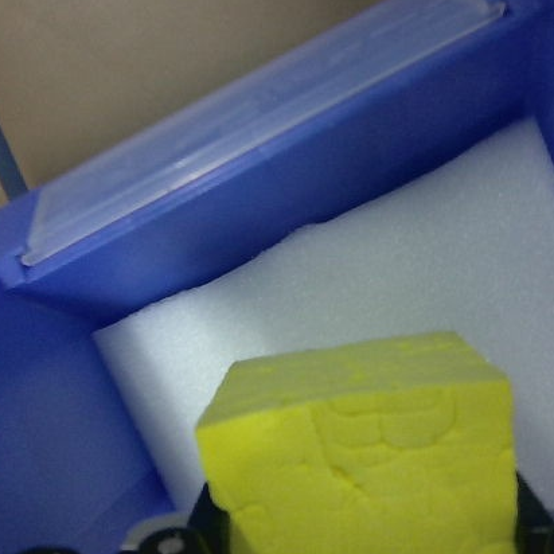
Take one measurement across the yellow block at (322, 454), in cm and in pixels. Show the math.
True size ≈ 6.3 cm
Endpoints: (199, 454), (514, 454)
Size in the image = 514 − 199 = 315 px
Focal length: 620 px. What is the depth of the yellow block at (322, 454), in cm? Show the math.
Distance = focal length × true size / size in the image = 620 × 6.3 / 315 = 12.4 cm
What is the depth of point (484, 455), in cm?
12.5
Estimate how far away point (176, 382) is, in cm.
23.7
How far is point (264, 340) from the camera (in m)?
0.237
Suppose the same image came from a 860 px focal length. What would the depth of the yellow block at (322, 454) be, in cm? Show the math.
Distance = focal length × true size / size in the image = 860 × 6.3 / 315 = 17.2 cm
